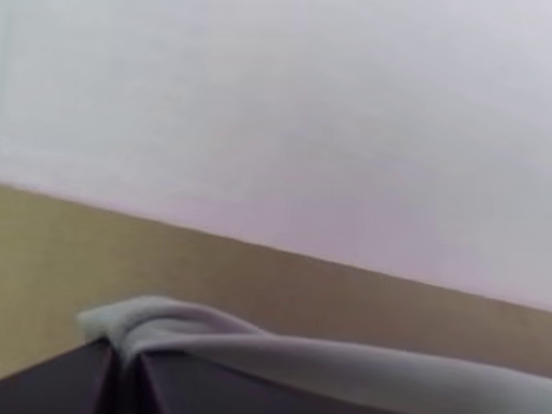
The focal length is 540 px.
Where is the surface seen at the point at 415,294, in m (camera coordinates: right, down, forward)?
(0.093, 0.055, 0.340)

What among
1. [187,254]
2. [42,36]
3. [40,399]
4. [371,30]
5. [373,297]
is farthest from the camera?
[373,297]

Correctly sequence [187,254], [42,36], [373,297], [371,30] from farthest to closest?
[373,297]
[187,254]
[371,30]
[42,36]

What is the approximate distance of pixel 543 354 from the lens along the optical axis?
0.37 metres

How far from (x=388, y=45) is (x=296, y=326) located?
0.15m

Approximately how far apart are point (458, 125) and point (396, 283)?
4.21 inches

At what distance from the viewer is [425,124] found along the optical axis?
0.29 meters

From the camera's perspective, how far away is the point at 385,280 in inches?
13.22

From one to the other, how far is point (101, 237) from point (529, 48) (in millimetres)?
255

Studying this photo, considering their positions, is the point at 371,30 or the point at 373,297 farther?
the point at 373,297

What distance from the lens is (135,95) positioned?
0.803 feet

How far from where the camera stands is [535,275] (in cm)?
40.9

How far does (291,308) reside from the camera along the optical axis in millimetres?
283

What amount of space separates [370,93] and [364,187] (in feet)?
0.21

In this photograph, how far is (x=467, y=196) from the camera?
0.33 meters

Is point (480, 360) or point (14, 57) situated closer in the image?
point (14, 57)

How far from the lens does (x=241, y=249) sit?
0.30 meters

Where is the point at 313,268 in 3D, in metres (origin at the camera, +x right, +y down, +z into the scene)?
(0.022, 0.035, 0.313)

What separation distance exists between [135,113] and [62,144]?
4.2 centimetres

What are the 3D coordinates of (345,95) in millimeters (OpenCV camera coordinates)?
(37, -56, 267)

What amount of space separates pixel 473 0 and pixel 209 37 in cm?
13.5

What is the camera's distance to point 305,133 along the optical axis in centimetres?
27.9

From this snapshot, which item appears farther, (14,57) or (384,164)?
(384,164)
